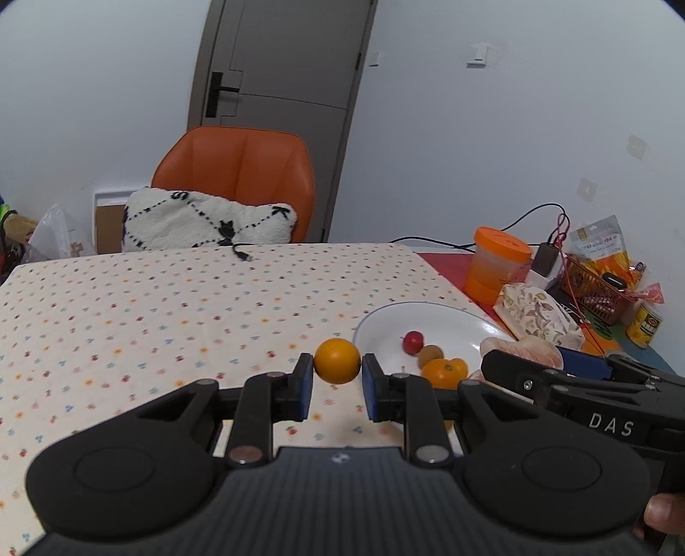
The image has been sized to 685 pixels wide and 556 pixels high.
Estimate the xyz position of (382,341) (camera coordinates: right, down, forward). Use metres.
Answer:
(0.042, 0.055, 0.314)

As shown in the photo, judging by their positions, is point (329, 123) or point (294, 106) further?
point (329, 123)

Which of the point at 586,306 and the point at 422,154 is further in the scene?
the point at 422,154

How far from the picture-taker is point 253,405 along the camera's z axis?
3.25 inches

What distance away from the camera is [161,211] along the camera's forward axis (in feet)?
2.274

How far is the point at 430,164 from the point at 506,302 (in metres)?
0.897

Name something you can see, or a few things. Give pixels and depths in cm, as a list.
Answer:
- small orange [337,360]: 15.1 cm
- red fruit [413,341]: 31.5 cm
- tabletop [129,308]: 30.0 cm
- kiwi [430,355]: 29.5 cm
- white plate [428,312]: 35.5 cm

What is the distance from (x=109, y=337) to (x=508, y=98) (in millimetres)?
1154

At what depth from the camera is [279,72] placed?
1.324 meters

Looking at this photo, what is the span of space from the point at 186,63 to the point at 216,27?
0.230 m

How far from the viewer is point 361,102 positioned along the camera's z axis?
1532 millimetres

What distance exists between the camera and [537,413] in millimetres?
71

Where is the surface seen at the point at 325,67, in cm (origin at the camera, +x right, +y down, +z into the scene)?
(-7.8, -116.1, 140.5)

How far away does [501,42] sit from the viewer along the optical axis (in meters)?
0.750

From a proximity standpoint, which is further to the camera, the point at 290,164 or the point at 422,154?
the point at 422,154

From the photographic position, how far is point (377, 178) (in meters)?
1.480

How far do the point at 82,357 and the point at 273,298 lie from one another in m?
0.232

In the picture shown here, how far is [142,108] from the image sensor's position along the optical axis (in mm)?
1121
